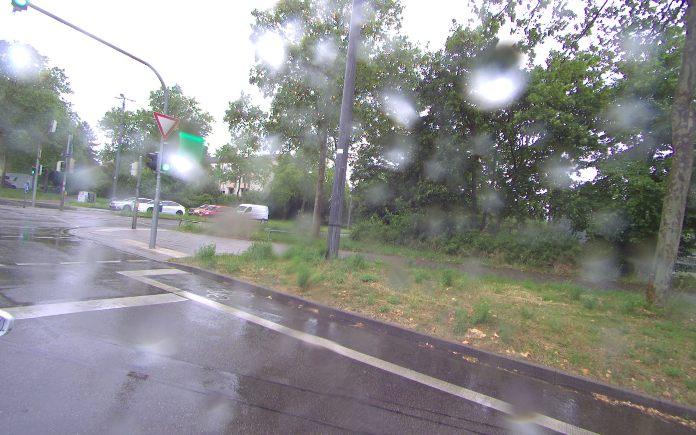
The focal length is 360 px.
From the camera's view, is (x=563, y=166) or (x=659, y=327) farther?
(x=563, y=166)

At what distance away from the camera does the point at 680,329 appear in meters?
5.85

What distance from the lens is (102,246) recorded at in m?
10.3

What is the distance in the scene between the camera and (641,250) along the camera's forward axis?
1280 centimetres

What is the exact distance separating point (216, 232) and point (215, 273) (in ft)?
31.3

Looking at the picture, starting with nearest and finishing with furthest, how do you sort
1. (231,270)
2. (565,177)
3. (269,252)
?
(231,270) < (269,252) < (565,177)

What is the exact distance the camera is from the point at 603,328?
5.74 m

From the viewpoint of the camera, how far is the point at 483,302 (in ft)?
20.8

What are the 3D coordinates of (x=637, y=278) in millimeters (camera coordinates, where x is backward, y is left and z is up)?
(-12356, -9943, -1688)

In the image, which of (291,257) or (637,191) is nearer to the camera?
(291,257)

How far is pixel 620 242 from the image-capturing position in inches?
514

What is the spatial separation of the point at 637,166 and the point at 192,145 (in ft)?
145

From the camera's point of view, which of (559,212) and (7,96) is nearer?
(559,212)

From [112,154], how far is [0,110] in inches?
401

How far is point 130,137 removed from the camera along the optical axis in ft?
138

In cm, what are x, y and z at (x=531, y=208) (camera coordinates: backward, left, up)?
(-1509, -768, 77)

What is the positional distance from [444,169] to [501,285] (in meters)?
9.29

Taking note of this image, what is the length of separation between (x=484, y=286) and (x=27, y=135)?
4959 centimetres

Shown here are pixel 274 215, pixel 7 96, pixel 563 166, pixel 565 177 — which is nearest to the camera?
pixel 563 166

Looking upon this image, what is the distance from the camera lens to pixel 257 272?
8123 millimetres

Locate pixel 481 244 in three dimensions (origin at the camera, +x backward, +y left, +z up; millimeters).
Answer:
(-14764, -5433, -688)

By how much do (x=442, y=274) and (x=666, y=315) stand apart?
3.95 meters

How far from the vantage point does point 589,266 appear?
12895 millimetres
